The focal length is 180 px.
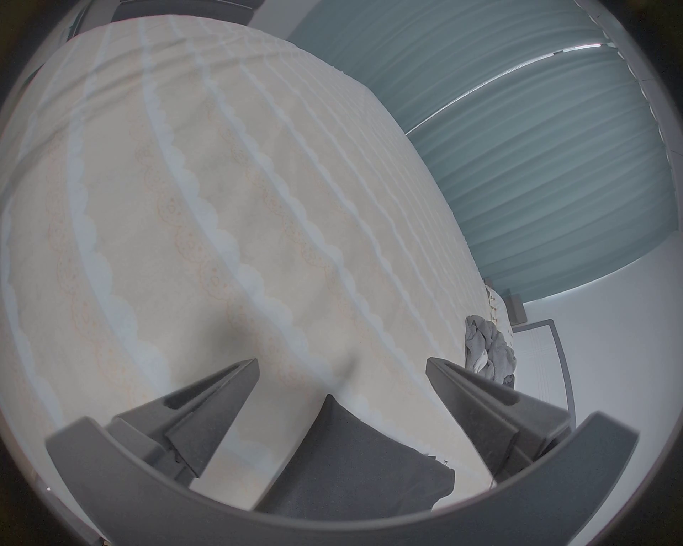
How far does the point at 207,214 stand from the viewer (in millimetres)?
107

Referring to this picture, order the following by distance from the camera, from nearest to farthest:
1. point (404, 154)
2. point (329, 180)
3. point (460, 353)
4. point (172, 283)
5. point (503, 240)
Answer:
point (172, 283)
point (329, 180)
point (460, 353)
point (404, 154)
point (503, 240)

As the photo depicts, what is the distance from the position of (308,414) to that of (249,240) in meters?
0.13

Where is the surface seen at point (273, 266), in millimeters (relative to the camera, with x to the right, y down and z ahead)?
(-49, -5, 132)

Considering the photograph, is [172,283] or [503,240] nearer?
[172,283]

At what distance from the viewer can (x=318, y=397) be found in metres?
0.12

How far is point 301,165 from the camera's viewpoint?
184mm

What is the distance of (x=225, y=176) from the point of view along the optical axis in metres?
0.12

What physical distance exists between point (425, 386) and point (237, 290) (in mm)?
263

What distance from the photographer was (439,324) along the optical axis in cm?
30.6

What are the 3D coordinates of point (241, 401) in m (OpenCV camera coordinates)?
(-0.045, 0.059, 0.068)

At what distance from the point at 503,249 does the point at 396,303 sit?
1.53 m

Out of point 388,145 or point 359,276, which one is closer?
point 359,276

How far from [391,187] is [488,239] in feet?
4.40

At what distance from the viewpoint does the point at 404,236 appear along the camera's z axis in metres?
0.30

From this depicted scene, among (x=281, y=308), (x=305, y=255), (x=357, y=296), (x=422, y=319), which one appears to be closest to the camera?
(x=281, y=308)

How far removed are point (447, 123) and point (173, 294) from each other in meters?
1.56

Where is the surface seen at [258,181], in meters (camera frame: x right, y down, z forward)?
(-0.071, -0.080, 0.142)

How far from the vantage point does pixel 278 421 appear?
0.10 metres

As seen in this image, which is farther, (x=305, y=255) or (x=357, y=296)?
(x=357, y=296)

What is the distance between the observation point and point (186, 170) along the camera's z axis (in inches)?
3.97

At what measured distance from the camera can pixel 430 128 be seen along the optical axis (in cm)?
99.8

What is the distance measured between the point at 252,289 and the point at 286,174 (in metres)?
0.12
